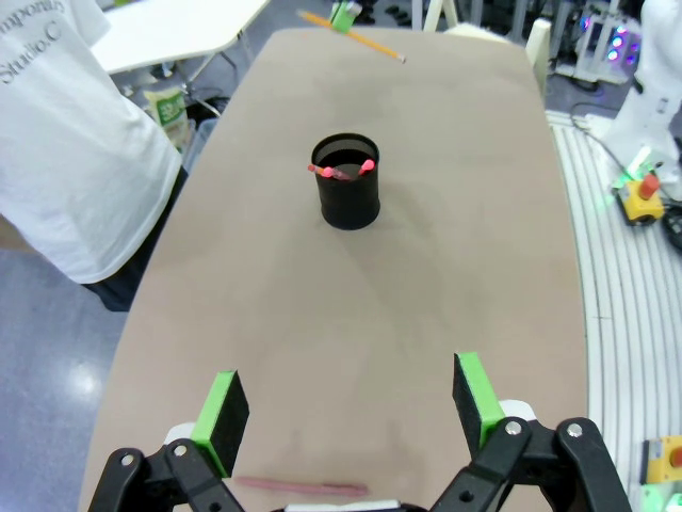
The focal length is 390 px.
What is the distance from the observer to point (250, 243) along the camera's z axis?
0.524m

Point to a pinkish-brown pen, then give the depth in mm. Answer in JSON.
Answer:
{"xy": [302, 486], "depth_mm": 364}

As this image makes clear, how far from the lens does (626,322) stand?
547 millimetres

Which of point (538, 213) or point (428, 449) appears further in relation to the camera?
point (538, 213)

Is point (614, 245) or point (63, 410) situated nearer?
point (614, 245)

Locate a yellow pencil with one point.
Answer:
[354, 35]

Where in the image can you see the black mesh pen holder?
[346, 197]

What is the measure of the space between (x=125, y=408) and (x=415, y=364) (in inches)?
14.54

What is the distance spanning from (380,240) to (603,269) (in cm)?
44.0

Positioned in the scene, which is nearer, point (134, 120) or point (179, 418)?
point (179, 418)

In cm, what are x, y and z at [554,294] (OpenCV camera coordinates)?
(27.4, 3.9, 44.8)

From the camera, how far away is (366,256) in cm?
49.9

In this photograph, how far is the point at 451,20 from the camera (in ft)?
3.867

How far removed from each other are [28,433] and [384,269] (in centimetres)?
190.1

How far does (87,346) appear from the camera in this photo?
1466 millimetres

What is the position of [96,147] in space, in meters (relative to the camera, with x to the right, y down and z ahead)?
(-0.412, -0.196, 0.537)

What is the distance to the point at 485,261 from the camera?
0.480 m

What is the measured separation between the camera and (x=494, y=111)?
62.0cm

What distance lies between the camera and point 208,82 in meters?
2.222

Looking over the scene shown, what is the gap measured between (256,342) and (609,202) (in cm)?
72.8
